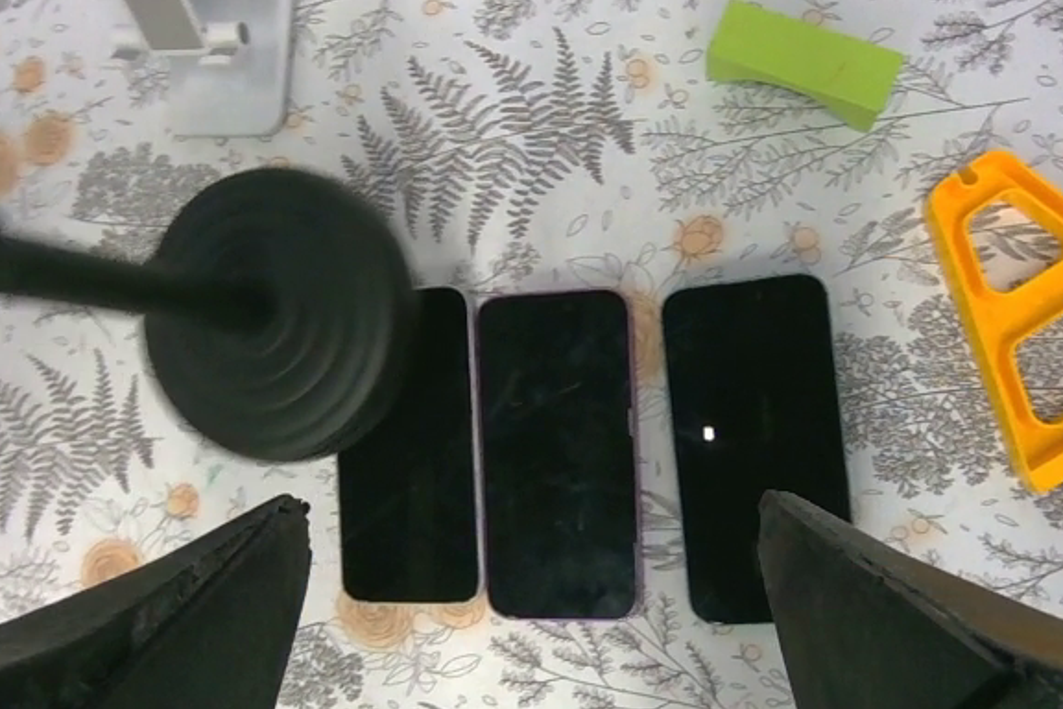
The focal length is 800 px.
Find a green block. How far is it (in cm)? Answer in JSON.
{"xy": [803, 61], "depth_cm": 32.3}
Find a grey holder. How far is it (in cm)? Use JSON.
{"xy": [209, 41], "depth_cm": 35.9}
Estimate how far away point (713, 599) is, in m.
0.34
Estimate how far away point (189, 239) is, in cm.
29.6
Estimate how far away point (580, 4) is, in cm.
37.0
